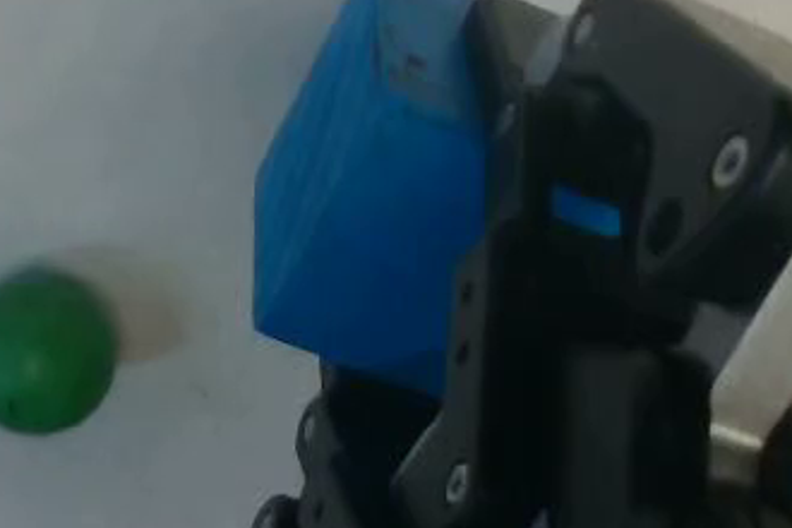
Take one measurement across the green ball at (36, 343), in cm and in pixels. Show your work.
Actual span ≈ 4.3 cm
Opposite edges: (36, 270), (36, 433)
Apparent span = 433 − 270 = 163 px
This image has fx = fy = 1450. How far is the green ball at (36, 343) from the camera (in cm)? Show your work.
Distance = focal length × actual span ÷ apparent span = 1450 × 4.3 ÷ 163 = 38.3 cm
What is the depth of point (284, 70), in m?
0.354
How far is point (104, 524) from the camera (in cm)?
46.8
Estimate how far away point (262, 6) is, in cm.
34.3
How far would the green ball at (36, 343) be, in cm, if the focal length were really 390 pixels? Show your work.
Distance = focal length × actual span ÷ apparent span = 390 × 4.3 ÷ 163 = 10.3 cm
